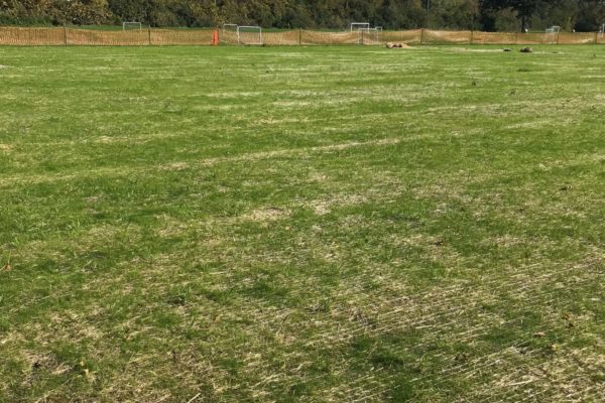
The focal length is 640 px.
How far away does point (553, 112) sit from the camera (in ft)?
42.3

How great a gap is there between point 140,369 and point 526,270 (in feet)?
9.66

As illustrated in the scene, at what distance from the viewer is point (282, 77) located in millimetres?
19812

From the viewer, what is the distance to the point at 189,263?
496 centimetres

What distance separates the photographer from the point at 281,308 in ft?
13.9

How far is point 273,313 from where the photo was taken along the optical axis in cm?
417

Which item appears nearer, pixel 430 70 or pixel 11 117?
pixel 11 117

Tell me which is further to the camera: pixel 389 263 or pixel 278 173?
pixel 278 173

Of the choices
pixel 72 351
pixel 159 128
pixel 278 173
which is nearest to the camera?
pixel 72 351

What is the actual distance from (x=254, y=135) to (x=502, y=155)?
370cm

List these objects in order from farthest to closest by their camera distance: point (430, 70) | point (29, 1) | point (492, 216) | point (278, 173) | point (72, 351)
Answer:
point (29, 1)
point (430, 70)
point (278, 173)
point (492, 216)
point (72, 351)

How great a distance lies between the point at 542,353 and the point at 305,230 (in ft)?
8.18

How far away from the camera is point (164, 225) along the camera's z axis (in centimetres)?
580

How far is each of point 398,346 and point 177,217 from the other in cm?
291

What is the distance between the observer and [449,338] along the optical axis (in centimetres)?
389

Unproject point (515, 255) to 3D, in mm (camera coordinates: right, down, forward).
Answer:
(1706, 432, 5156)

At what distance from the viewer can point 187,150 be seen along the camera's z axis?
28.9 feet

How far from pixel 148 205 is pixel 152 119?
521 centimetres

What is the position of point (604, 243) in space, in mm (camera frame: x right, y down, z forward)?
(2557, 354, 5457)

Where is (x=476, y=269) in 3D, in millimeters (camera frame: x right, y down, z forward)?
(1320, 516, 4891)

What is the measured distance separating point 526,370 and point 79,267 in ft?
10.6

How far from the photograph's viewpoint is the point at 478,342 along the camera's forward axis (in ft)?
12.6

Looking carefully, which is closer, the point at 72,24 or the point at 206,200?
the point at 206,200
